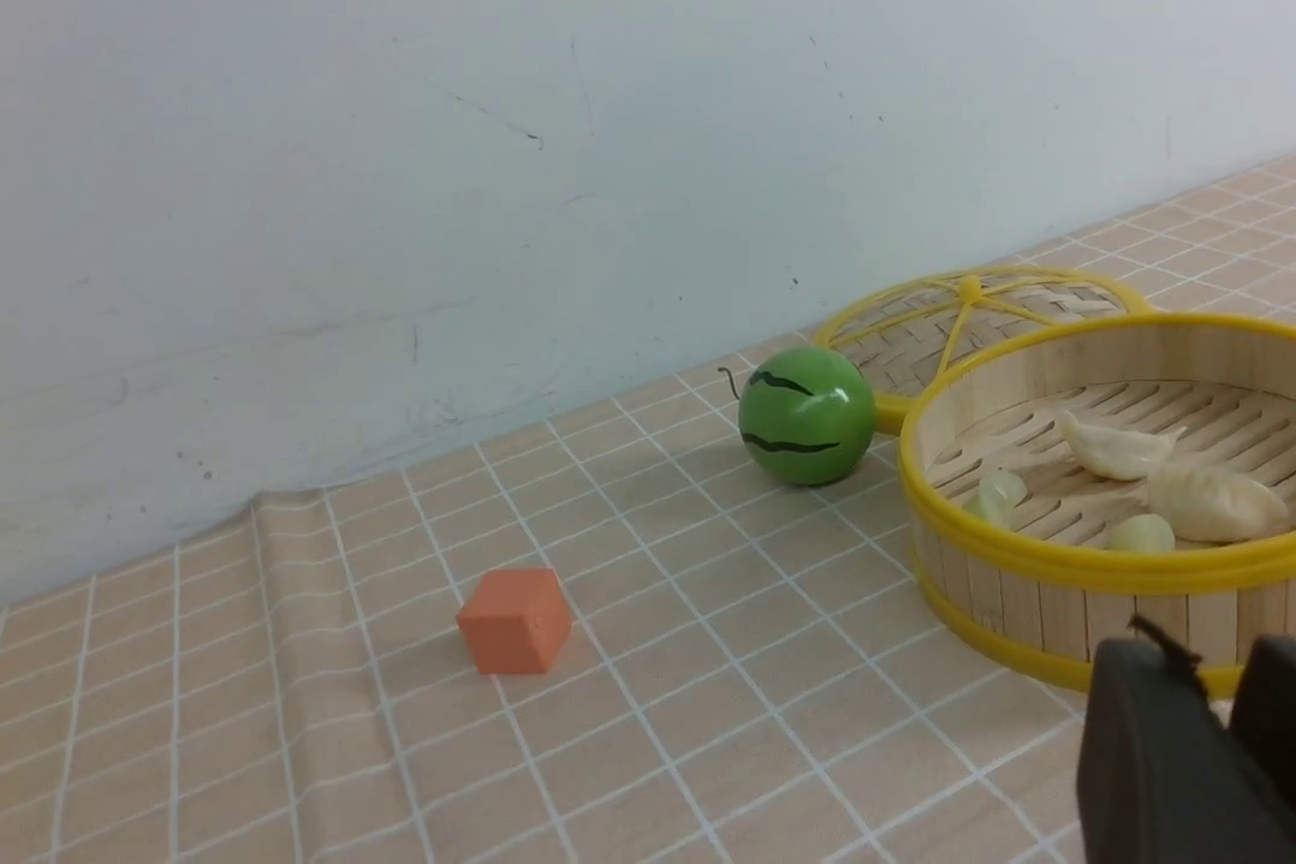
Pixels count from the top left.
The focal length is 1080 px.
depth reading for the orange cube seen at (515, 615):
19.2 inches.
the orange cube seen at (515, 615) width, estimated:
2.1 inches.
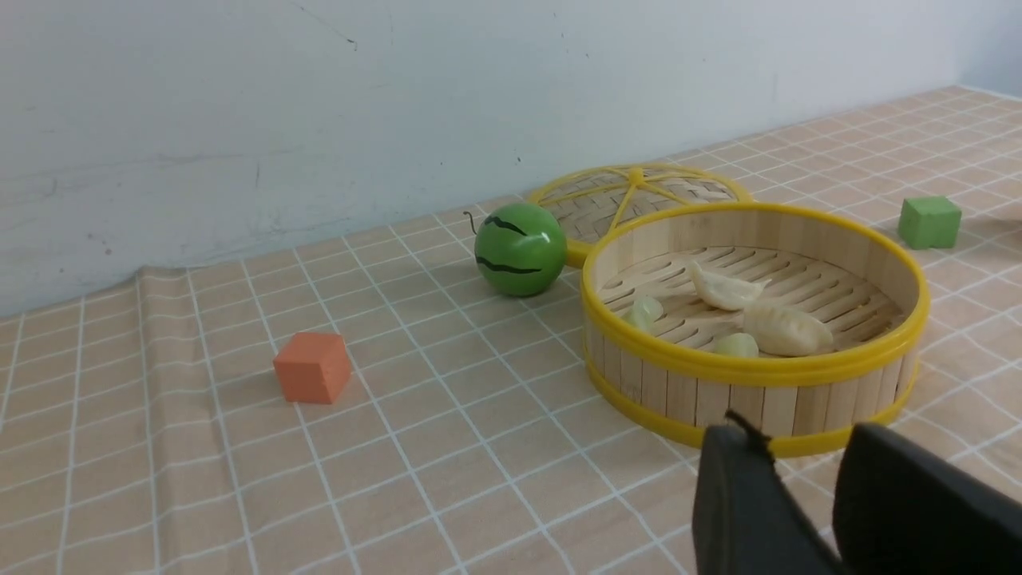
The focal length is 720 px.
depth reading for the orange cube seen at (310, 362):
18.9 inches.
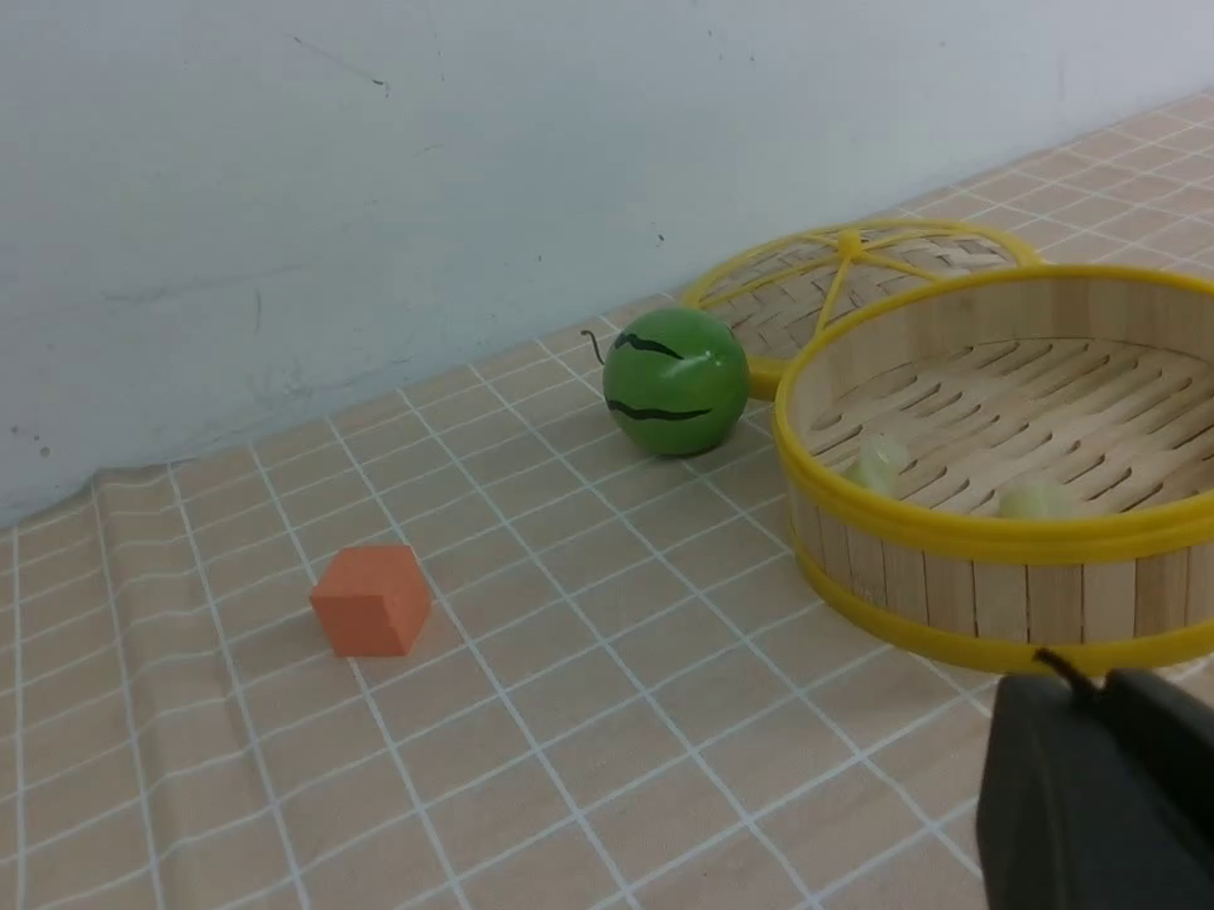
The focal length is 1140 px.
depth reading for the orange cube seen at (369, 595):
19.2 inches.
